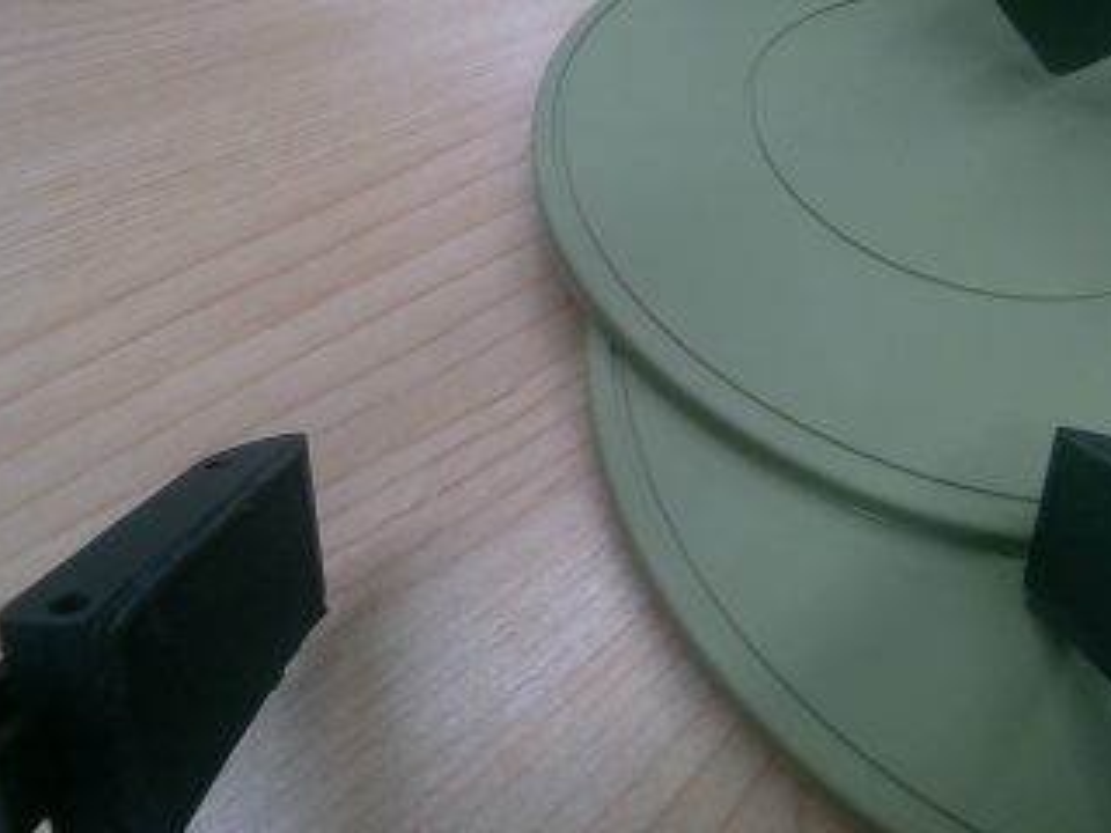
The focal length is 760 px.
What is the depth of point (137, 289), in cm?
13.5
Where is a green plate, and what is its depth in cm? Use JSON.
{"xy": [862, 633], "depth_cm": 8.5}
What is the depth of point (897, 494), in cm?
9.0
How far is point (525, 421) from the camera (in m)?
0.122
